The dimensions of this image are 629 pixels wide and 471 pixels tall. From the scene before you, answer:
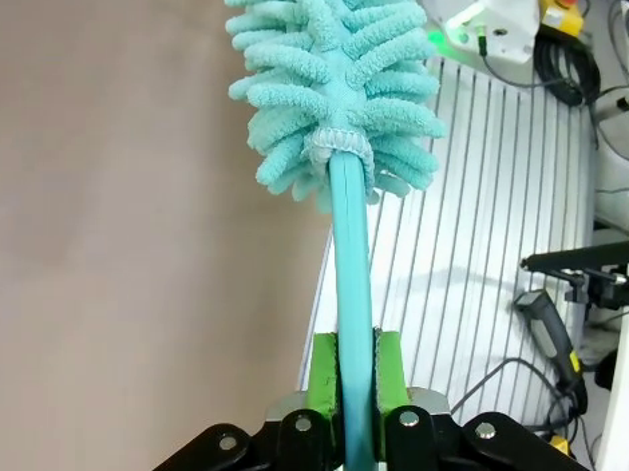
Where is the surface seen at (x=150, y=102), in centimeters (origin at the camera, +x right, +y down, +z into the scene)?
(-15.2, -12.2, 42.1)

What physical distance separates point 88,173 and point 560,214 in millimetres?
695

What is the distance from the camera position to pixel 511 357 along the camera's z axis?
673 millimetres

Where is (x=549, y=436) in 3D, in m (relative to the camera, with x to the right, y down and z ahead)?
(0.366, 0.319, 0.657)

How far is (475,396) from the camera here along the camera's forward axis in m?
0.649

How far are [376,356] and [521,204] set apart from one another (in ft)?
2.164

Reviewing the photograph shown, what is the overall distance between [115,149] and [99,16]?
0.141m

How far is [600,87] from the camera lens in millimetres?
777

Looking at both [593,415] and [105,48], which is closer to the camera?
[105,48]

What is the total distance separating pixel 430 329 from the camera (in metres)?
0.640

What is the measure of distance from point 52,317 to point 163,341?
10.1 cm

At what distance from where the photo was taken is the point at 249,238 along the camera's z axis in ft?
1.431

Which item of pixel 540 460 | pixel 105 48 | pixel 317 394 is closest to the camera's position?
pixel 540 460

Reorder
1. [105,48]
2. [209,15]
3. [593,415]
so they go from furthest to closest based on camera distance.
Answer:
[593,415] → [209,15] → [105,48]

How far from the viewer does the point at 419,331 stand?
63.5 centimetres

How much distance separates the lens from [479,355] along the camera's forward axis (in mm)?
659

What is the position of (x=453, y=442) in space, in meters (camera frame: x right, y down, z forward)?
(0.031, 0.047, 0.101)

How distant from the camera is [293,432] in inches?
4.10

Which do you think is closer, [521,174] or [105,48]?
[105,48]

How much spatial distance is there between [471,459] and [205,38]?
44.8 centimetres

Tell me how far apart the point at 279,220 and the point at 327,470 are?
1.176 feet

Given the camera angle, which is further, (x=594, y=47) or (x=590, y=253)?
(x=594, y=47)

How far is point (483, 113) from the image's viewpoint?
71.0 centimetres
